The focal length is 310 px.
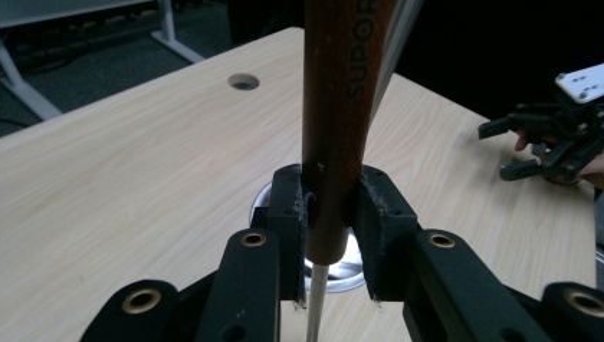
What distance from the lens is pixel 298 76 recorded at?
1.716ft

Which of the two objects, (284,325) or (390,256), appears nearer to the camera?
(390,256)

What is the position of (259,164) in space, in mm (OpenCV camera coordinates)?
(-51, -8, 375)

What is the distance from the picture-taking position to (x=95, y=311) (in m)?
0.238

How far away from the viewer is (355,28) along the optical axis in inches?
2.59

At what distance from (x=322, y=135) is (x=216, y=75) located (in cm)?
44.4

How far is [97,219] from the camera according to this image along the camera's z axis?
28.8cm

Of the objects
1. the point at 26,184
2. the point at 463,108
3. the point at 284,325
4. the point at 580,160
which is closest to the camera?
the point at 284,325

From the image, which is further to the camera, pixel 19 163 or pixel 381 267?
pixel 19 163

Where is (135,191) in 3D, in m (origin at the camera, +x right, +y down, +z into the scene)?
(-0.170, 0.021, 0.317)

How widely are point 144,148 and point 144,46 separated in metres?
1.650

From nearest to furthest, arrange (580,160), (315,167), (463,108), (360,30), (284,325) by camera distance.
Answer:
(360,30) → (315,167) → (284,325) → (580,160) → (463,108)

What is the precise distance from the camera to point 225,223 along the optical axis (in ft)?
1.023

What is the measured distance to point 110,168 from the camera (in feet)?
1.082

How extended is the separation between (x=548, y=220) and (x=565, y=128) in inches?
4.68

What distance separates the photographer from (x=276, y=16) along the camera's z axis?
4.842 feet

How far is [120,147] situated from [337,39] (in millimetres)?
356

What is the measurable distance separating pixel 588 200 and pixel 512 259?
8.18 inches

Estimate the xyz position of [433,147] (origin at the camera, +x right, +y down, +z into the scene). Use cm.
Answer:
(19.7, -3.6, 46.7)

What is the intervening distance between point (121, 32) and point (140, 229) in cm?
191.6

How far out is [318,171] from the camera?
0.296ft

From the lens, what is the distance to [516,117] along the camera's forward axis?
0.436 metres

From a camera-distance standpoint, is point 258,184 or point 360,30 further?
point 258,184
